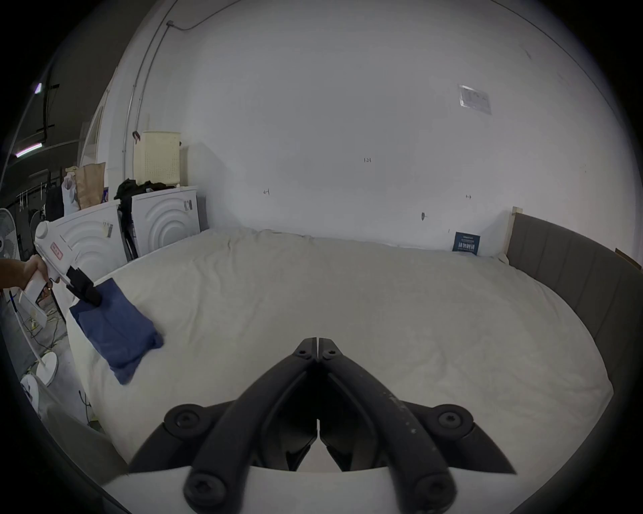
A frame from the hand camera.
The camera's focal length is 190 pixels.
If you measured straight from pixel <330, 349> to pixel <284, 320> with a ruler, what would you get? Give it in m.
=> 0.347 m
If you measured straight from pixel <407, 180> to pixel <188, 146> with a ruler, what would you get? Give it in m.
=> 1.819 m
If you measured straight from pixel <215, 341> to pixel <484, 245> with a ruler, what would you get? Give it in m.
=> 1.373 m
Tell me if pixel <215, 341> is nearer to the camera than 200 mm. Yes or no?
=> No
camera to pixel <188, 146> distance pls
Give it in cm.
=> 125.2 cm
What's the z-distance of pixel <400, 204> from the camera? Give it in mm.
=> 989 mm
